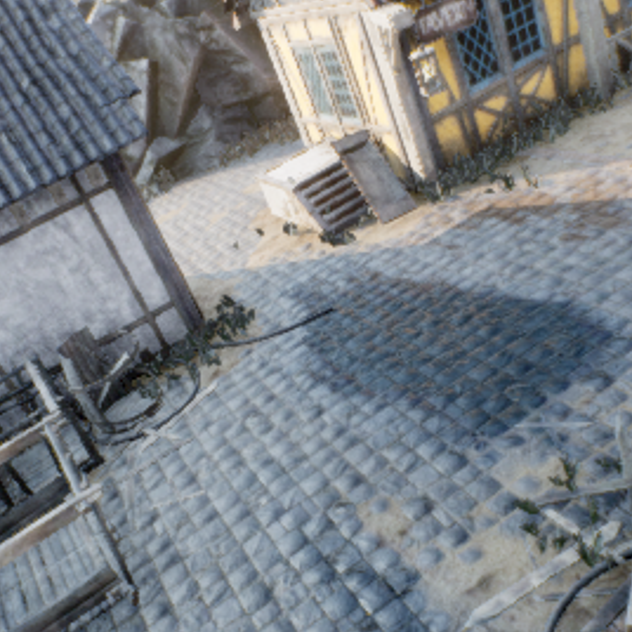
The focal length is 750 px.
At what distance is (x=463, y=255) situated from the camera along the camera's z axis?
9.77m

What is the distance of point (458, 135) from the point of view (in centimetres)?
1190

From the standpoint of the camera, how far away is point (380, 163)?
12.2m

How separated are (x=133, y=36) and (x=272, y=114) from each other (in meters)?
3.92

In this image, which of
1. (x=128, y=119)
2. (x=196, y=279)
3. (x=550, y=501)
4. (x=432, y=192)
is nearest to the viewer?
(x=550, y=501)

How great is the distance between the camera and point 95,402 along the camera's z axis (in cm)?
954

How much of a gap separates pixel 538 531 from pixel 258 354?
469cm

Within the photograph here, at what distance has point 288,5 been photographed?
12.7 metres

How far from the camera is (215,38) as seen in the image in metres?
18.2

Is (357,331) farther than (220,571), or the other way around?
(357,331)

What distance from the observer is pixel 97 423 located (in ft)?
29.4

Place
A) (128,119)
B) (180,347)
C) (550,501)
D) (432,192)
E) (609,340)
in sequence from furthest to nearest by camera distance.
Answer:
1. (432,192)
2. (180,347)
3. (128,119)
4. (609,340)
5. (550,501)

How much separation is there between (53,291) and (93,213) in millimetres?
1117

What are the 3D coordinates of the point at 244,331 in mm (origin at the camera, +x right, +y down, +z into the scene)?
(-979, 206, 10018)

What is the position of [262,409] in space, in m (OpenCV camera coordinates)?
(-0.61, 1.04, 8.40)

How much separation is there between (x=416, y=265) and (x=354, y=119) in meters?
3.88

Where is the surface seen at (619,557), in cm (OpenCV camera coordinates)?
(203, 163, 515)

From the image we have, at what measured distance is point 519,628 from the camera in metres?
5.02

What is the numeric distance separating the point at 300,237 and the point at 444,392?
5523mm

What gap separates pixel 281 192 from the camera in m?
12.8

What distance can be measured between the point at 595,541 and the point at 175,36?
53.4 feet

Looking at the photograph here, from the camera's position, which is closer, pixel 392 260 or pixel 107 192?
pixel 107 192

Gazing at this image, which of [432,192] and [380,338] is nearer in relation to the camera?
[380,338]
